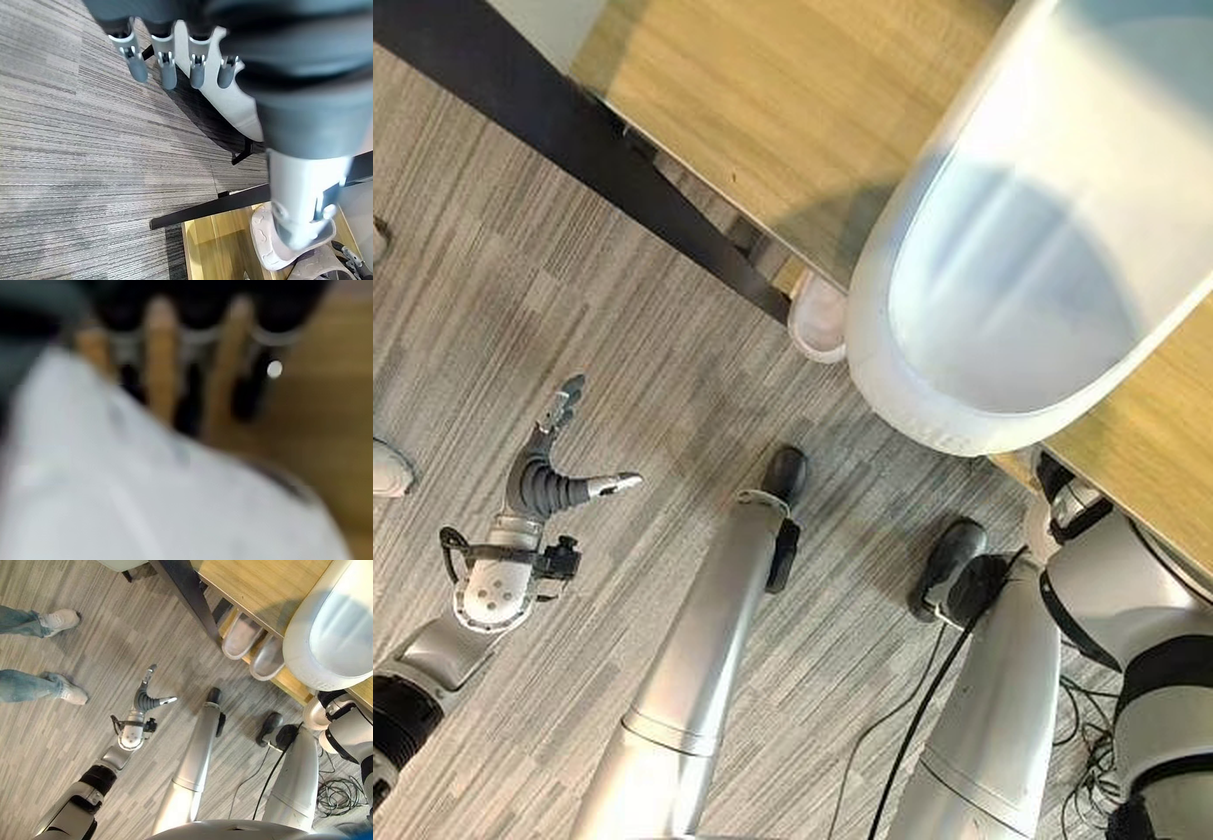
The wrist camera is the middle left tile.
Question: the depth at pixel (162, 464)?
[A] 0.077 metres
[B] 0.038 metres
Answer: [A] 0.077 metres

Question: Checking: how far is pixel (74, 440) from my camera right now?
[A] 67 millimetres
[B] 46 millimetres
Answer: [A] 67 millimetres

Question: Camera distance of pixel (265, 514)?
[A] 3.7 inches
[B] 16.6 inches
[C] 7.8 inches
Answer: [A] 3.7 inches

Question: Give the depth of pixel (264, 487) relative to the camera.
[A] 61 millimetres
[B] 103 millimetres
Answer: [B] 103 millimetres

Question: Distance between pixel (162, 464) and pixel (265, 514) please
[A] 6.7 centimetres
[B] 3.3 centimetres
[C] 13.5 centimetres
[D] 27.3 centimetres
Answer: [B] 3.3 centimetres

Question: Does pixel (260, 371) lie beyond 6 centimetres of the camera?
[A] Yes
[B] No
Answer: [A] Yes

